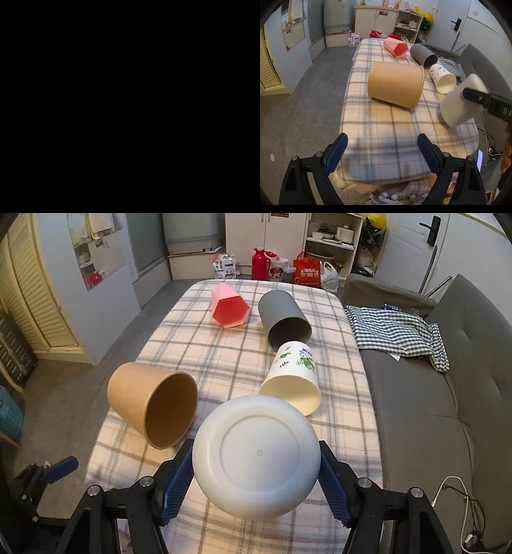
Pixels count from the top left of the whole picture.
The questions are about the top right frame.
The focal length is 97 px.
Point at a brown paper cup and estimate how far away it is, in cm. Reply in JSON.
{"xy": [395, 82], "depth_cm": 14.6}
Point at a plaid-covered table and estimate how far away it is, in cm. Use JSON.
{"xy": [386, 134], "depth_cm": 16.6}
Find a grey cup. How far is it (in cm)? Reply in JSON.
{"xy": [424, 54], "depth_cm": 27.7}
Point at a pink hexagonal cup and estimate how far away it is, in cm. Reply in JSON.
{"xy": [396, 47], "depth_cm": 28.8}
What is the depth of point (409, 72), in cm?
14.3
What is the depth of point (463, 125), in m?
0.202
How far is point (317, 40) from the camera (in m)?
1.035
